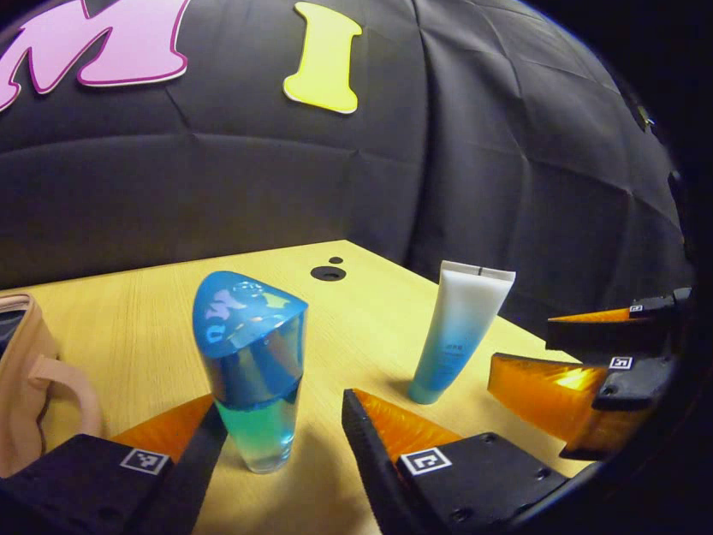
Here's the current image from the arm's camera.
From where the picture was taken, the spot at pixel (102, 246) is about 10 inches away.
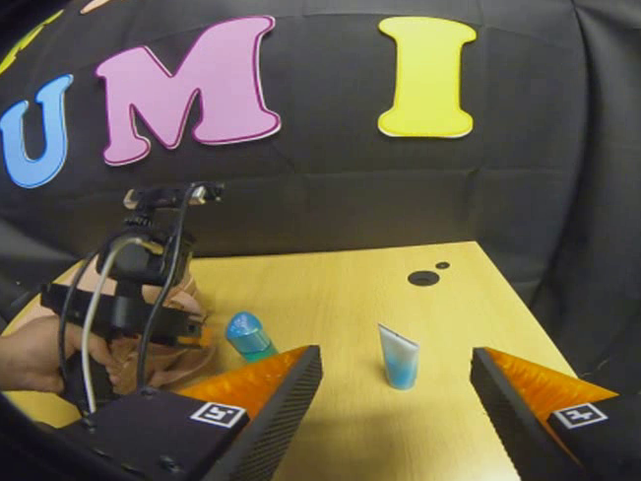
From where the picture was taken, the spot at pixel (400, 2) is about 14 inches away.
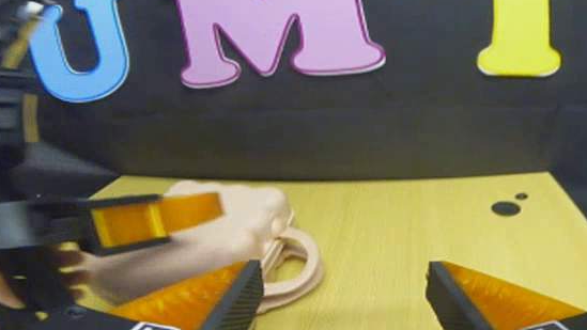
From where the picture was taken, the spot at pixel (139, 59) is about 23 inches away.
